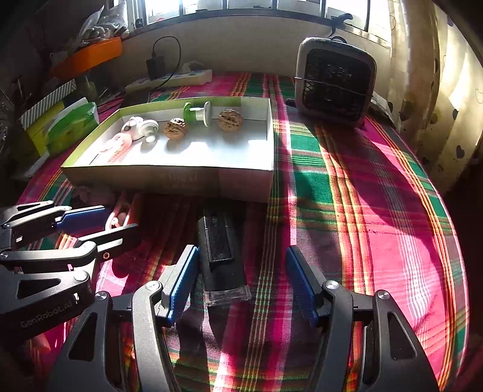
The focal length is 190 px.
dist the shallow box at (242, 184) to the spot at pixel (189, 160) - 8 cm
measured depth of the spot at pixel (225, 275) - 10 cm
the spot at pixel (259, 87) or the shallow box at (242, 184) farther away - the spot at pixel (259, 87)
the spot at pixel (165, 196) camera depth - 16 cm
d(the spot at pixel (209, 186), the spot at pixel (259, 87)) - 33 cm
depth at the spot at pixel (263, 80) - 39 cm
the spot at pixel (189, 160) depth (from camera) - 19 cm
